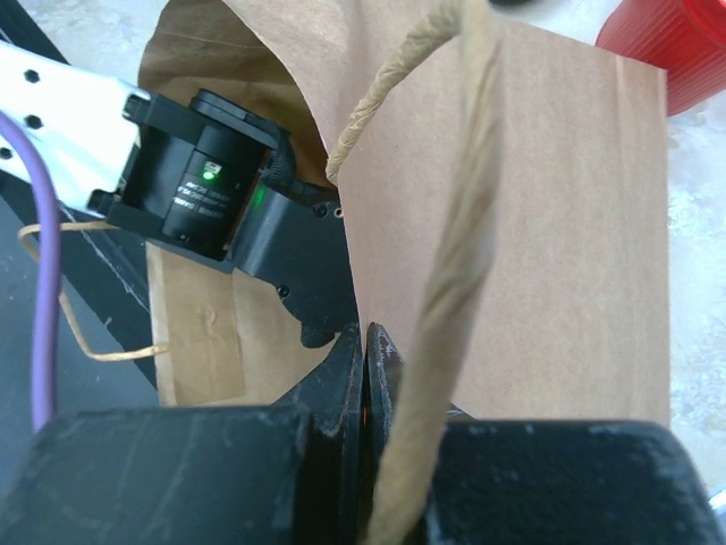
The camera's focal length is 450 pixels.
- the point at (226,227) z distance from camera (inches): 9
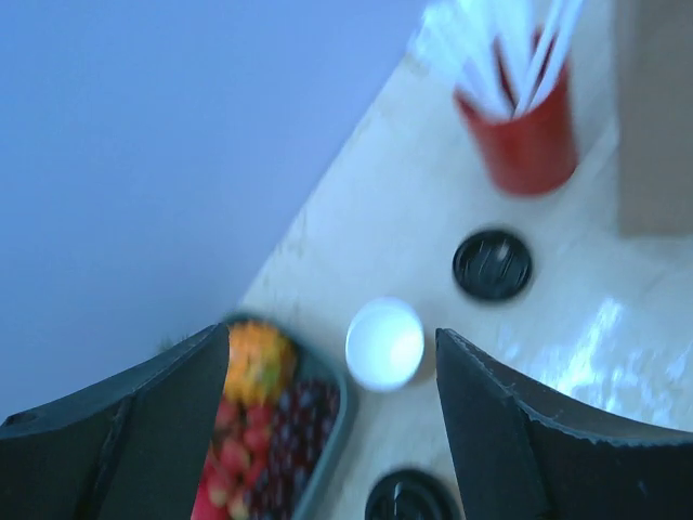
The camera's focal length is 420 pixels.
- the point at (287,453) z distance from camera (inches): 19
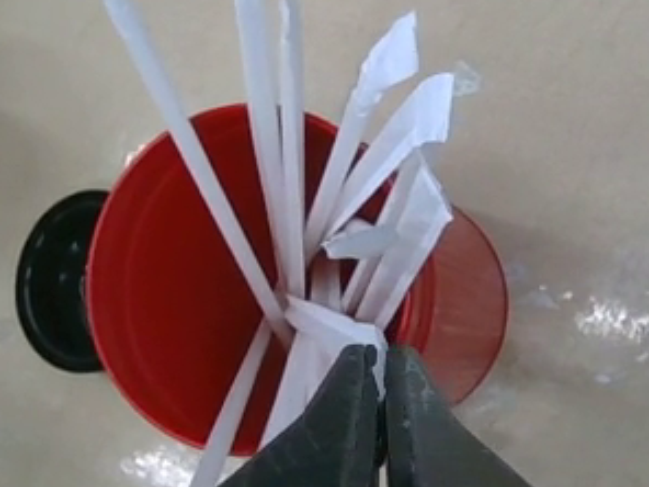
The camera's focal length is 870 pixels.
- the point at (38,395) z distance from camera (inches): 18
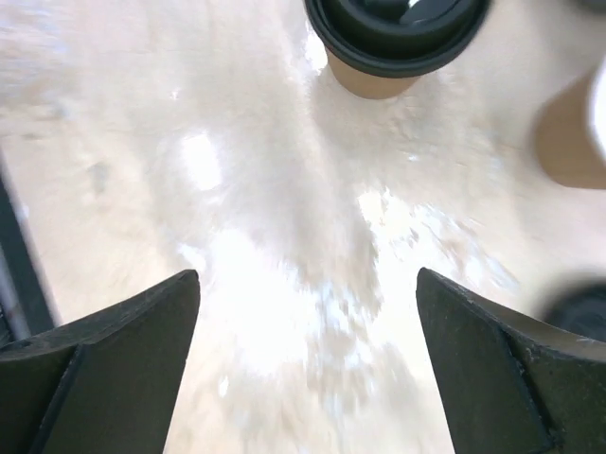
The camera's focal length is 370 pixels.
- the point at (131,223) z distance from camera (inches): 11
